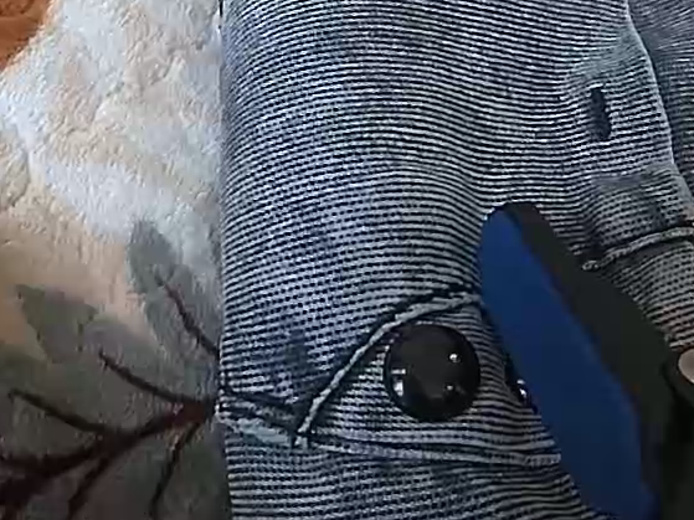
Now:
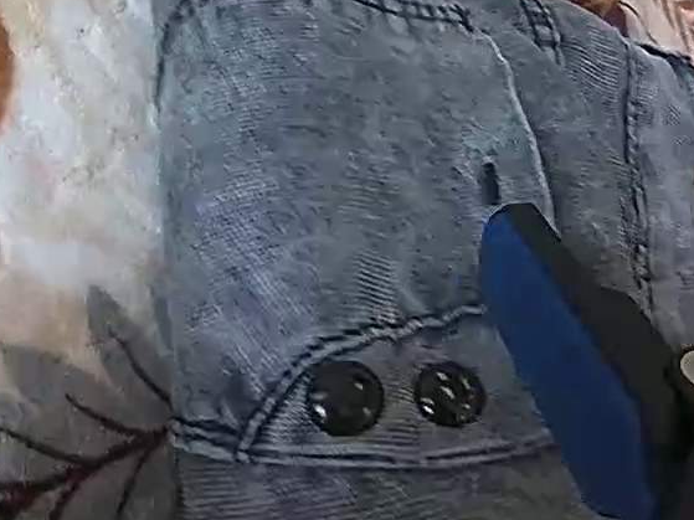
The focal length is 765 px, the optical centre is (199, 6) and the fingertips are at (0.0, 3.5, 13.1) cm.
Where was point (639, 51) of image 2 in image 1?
out of view
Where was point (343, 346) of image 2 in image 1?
[430, 309]
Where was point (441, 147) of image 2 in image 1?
[544, 70]
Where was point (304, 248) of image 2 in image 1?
[389, 184]
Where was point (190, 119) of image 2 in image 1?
[256, 21]
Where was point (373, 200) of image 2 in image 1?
[467, 131]
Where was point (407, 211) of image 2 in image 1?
[503, 146]
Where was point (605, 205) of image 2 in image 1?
out of view
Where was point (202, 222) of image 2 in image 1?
[266, 145]
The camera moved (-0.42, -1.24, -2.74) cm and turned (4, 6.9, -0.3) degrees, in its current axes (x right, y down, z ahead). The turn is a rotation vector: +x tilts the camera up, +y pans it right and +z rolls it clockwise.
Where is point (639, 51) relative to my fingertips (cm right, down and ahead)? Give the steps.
Match in image 1: out of view, so can't triangulate
Estimated depth ≈ 24.4 cm
Right of the camera ≈ 16.0 cm
Down from the camera ≈ 1.6 cm
From the fingertips = (right, down, depth) − fingertips = (16.0, 1.6, 24.4) − (0.0, 3.5, 13.1) = (16.0, -1.9, 11.3) cm
Between the fingers? no
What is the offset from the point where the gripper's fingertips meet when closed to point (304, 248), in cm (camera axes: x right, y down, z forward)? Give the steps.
Match in image 1: (389, 184)
Lens distortion: too large to triangulate
Estimated depth ≈ 14.0 cm
Right of the camera ≈ 2.0 cm
Down from the camera ≈ 4.6 cm
From the fingertips = (right, down, depth) − fingertips = (2.0, 4.6, 14.0) − (0.0, 3.5, 13.1) = (2.0, 1.1, 0.9) cm
Between the fingers? maybe
